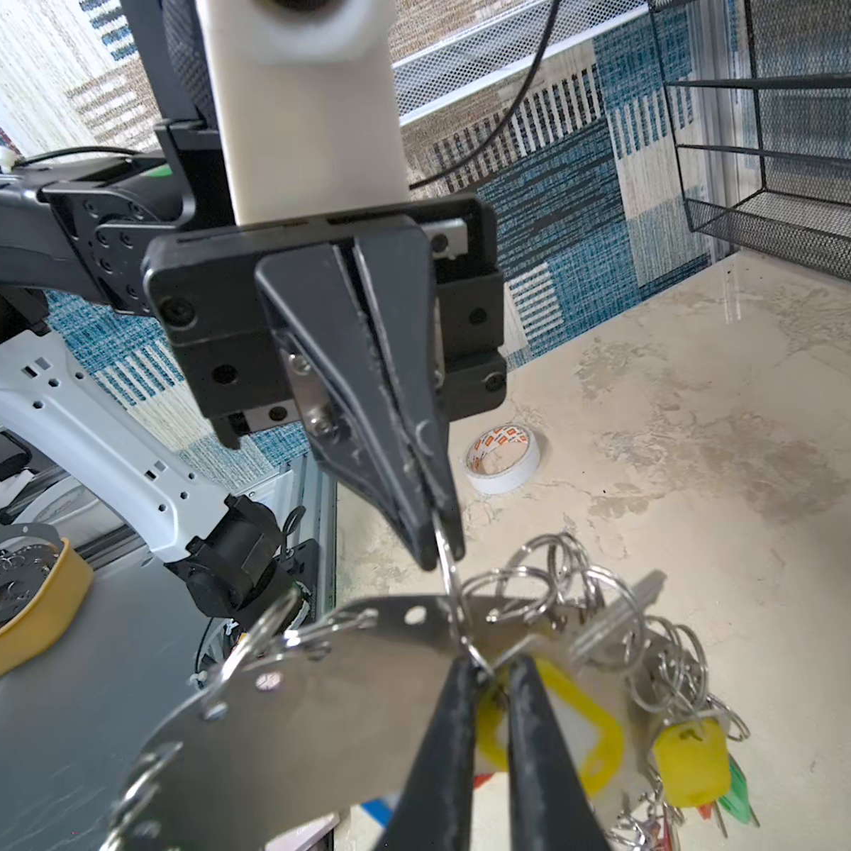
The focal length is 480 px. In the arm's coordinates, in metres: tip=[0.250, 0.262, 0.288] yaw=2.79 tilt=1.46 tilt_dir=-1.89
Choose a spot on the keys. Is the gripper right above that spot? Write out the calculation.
Keys: at (588, 736)
Where the gripper would land: below the image
Offset right in the image ≈ 0.014 m
Offset up in the image ≈ 0.000 m
Image right, in the arm's axes = (cos(yaw), sin(yaw)) = (cos(2.79), sin(2.79)) = (-0.939, 0.344)
Image up, in the arm's axes = (-sin(yaw), cos(yaw)) = (-0.344, -0.939)
Move = offset right · image right + offset up · image up = 0.014 · (-0.939, 0.344) + 0.000 · (-0.344, -0.939) = (-0.013, 0.005) m
Target = tip + move = (0.250, 0.262) + (-0.013, 0.005) = (0.237, 0.267) m
Distance to move = √((-0.013)² + 0.005²) = 0.014 m
Lined up (within 0.02 m)? 0.014 < 0.02, so yes
